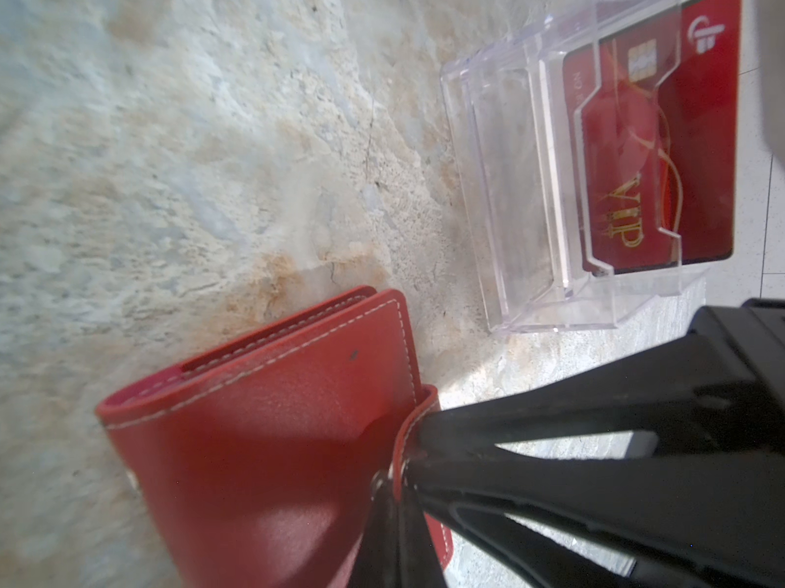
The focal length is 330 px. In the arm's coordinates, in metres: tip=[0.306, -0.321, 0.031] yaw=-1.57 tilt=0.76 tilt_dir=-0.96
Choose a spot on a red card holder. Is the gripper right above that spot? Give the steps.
Red card holder: pixel (253, 437)
Where the gripper would land: (359, 474)
Offset right in the picture ≈ -0.032 m
Offset up in the picture ≈ 0.020 m
Picture right, in the arm's axes = (cos(yaw), sin(yaw)) = (cos(-1.57), sin(-1.57)) = (0.001, -1.000)
Picture up, in the arm's axes = (-sin(yaw), cos(yaw)) = (1.000, 0.001)
Move = offset right · picture right + offset up · picture up = -0.032 · (0.001, -1.000) + 0.020 · (1.000, 0.001) = (0.020, 0.032) m
Goal = tip + move = (0.306, -0.321) + (0.020, 0.032) = (0.326, -0.289) m
Length of the move = √(0.020² + 0.032²) = 0.038 m
Lined up (within 0.02 m)? 0.038 ≥ 0.02, so no
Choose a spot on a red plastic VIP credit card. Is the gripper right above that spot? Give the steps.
Red plastic VIP credit card: pixel (655, 125)
Where the gripper would land: (359, 474)
Offset right in the picture ≈ 0.102 m
Offset up in the picture ≈ 0.115 m
Picture right, in the arm's axes = (cos(yaw), sin(yaw)) = (cos(-1.57), sin(-1.57)) = (0.001, -1.000)
Picture up, in the arm's axes = (-sin(yaw), cos(yaw)) = (1.000, 0.001)
Move = offset right · picture right + offset up · picture up = 0.102 · (0.001, -1.000) + 0.115 · (1.000, 0.001) = (0.115, -0.102) m
Goal = tip + move = (0.306, -0.321) + (0.115, -0.102) = (0.421, -0.423) m
Length of the move = √(0.115² + (-0.102)²) = 0.154 m
Lined up (within 0.02 m)? 0.154 ≥ 0.02, so no
